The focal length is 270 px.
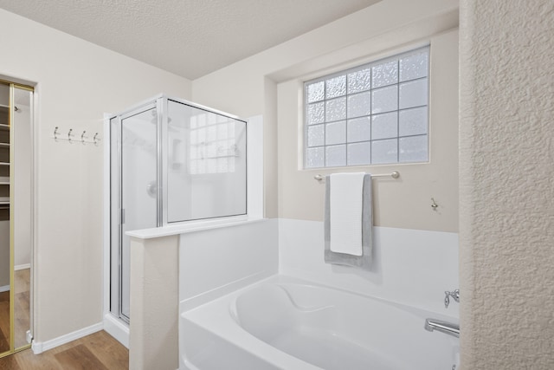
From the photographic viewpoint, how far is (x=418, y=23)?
5.59 feet

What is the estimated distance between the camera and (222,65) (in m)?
2.73

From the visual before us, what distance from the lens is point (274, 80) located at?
257 centimetres

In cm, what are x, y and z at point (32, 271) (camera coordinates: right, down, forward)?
(-184, 65, 202)

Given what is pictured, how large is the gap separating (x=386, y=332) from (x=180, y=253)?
1457 mm

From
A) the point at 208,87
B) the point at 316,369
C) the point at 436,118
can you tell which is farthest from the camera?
the point at 208,87

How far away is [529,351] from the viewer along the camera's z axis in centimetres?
38

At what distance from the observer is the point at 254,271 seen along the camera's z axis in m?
2.28

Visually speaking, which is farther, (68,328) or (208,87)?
(208,87)

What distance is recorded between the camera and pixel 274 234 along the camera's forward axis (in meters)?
2.55

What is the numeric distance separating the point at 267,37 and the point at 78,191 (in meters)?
2.01

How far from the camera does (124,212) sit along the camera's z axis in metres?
2.25

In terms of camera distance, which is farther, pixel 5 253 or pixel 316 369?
pixel 5 253

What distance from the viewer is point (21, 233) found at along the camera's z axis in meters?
2.03

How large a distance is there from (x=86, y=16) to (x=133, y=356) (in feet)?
7.66

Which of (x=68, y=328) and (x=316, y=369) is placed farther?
(x=68, y=328)

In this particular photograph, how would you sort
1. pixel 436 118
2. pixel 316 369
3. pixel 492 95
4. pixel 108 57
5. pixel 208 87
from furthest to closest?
pixel 208 87 > pixel 108 57 > pixel 436 118 > pixel 316 369 > pixel 492 95

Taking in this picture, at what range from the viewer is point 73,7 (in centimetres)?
185

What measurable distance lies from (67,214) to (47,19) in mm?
1459

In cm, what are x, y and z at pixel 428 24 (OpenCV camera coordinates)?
(97, -102, 171)

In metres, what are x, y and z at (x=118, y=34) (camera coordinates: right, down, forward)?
(-1.29, -1.22, 2.17)

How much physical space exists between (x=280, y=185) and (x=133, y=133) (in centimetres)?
134

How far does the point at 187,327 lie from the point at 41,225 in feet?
4.47
